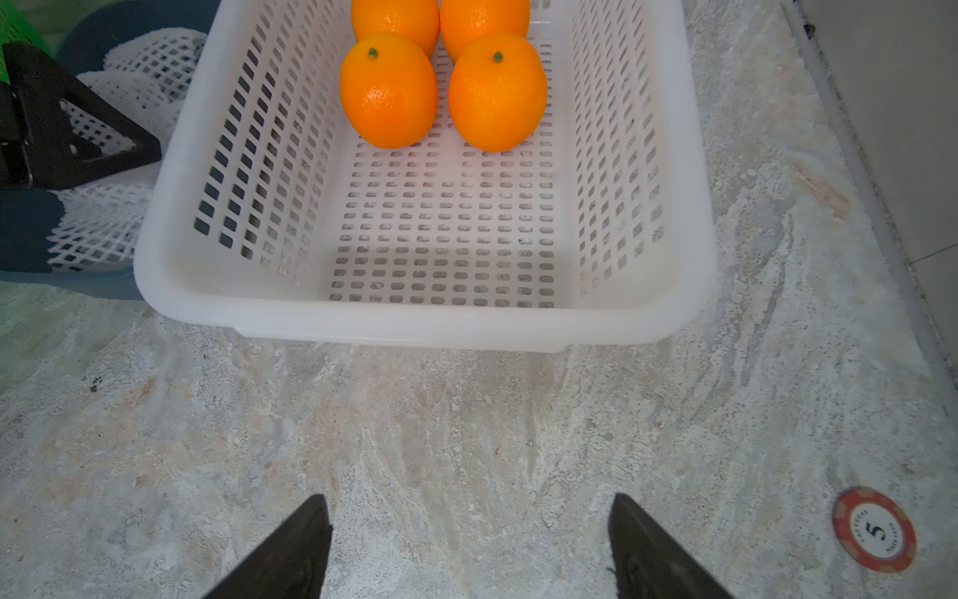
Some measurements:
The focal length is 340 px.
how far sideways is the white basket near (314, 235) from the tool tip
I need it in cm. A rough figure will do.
That's 12 centimeters left.
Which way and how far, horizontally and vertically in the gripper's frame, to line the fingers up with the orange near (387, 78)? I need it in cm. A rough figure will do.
The gripper should go 6 centimeters left and 12 centimeters up.
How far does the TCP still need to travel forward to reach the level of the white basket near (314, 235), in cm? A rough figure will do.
20 centimeters in the pointing direction.
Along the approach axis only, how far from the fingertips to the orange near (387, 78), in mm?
About 224 millimeters along the axis.
